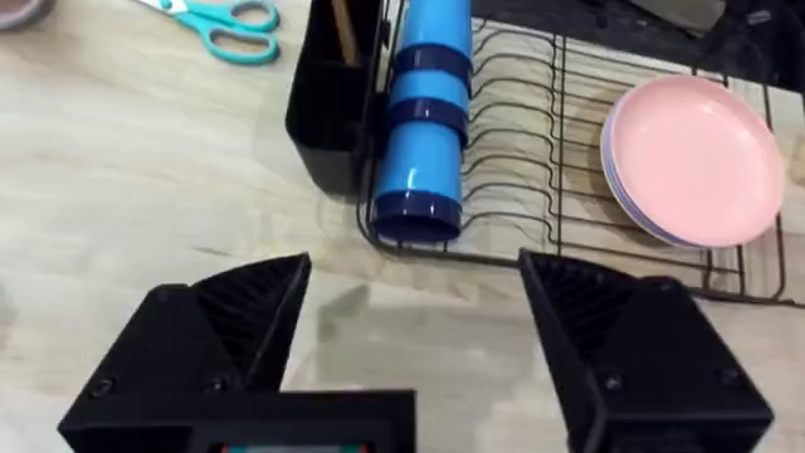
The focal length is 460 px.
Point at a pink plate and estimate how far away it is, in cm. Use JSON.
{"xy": [697, 161], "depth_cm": 45.8}
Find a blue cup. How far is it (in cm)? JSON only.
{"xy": [418, 194], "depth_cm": 34.9}
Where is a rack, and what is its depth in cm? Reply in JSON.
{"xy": [551, 79], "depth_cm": 50.2}
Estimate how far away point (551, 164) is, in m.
0.476
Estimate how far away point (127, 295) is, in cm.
39.1
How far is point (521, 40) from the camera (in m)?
0.507
